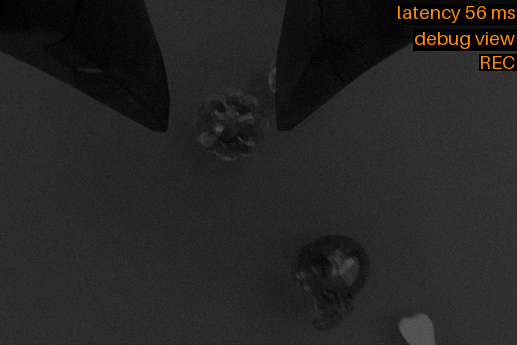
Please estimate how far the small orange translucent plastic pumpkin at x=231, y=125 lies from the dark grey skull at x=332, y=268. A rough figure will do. Just about 52 mm.
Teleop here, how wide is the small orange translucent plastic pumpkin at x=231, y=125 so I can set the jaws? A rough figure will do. It's about 22 mm across.
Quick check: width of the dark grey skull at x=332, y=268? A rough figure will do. My estimate is 20 mm.
